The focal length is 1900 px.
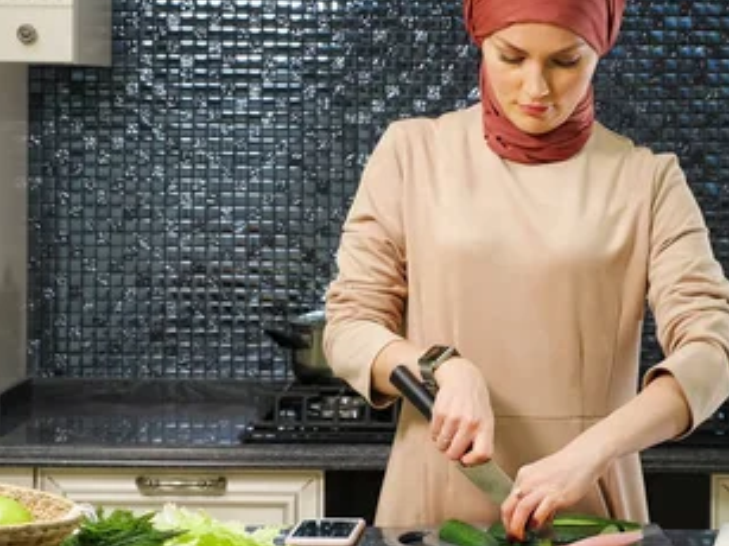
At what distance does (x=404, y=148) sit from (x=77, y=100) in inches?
62.6

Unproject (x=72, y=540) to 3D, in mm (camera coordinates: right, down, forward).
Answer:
(-329, 301, 2162)

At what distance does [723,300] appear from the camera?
2406 millimetres

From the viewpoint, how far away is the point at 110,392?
4.02m

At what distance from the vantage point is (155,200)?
4.02 m

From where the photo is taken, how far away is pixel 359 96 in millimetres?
3979

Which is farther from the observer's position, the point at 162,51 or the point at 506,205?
the point at 162,51

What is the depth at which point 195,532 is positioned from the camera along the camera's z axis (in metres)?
2.09

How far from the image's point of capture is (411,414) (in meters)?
2.61

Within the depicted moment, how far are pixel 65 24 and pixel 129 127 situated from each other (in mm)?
465

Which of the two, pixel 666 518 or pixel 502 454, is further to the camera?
pixel 666 518

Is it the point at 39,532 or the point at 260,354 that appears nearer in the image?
the point at 39,532

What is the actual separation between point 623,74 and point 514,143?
4.81ft

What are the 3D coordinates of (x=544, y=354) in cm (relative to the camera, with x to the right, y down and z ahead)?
(24, 11, 252)

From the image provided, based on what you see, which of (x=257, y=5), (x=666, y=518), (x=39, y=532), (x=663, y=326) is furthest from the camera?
(x=257, y=5)

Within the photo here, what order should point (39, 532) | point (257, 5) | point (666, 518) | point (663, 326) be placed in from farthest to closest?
point (257, 5), point (666, 518), point (663, 326), point (39, 532)

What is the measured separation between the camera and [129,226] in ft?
13.2

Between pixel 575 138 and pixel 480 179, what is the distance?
5.4 inches

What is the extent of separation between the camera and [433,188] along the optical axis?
8.34 feet

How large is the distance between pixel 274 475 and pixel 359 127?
0.92 m

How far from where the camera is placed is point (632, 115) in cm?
393

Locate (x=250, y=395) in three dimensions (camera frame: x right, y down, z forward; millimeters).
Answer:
(-238, 256, 3994)

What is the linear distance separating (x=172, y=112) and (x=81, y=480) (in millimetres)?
934
